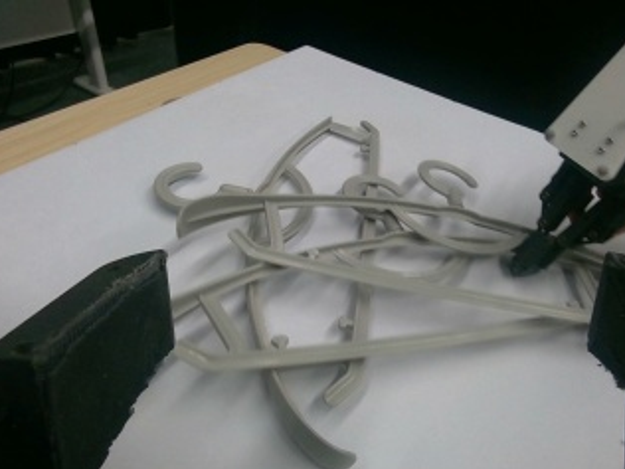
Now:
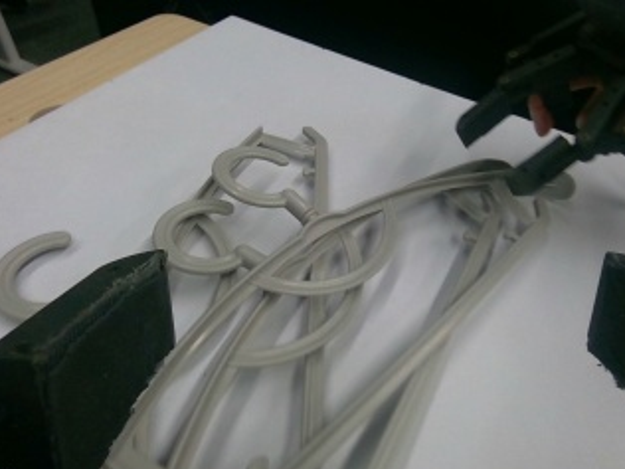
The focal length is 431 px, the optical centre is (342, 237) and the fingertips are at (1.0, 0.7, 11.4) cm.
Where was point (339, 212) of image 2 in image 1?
[386, 178]
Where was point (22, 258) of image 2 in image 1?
[171, 176]
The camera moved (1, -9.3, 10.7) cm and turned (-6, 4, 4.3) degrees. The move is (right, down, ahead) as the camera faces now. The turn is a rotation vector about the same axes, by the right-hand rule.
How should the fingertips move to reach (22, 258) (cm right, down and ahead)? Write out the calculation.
In image 1: (171, 176)
Lens distortion: small
Without the rotation = (171, 176) rotated by (6, -4, -4.3) degrees = (125, 141)
Shift in y = 141 − 258 = -117 px
Pixels from centre = 141 − 237 = -96 px
Depth = (focal length × move down − pixels from centre × move ahead) ÷ shift = (431 × (-9.3) − (-96) × 10.7) ÷ (-117) = (-4008.3 − (-1027.2)) ÷ (-117) = -2981.1 ÷ (-117) = 25.5 cm
Right of the camera ≈ -19.1 cm
Down from the camera ≈ 1.2 cm
From the fingertips = (right, down, depth) − fingertips = (-19.1, 1.2, 25.5) − (1.0, 0.7, 11.4) = (-20.1, 0.5, 14.1) cm
Between the fingers? no
